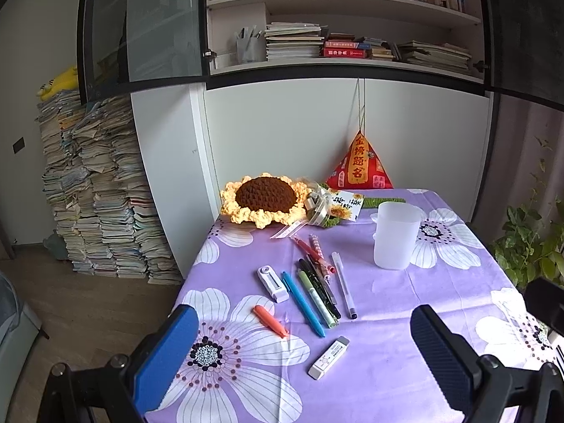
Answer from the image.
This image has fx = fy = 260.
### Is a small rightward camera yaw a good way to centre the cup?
Yes

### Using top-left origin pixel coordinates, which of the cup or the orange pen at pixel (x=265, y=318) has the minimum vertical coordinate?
The cup

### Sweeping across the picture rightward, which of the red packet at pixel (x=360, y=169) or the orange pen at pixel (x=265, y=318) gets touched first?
The orange pen

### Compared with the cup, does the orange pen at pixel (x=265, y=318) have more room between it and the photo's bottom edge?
No

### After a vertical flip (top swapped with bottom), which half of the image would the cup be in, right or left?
Right

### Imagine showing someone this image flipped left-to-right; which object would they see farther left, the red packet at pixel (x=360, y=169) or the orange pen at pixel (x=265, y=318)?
The red packet

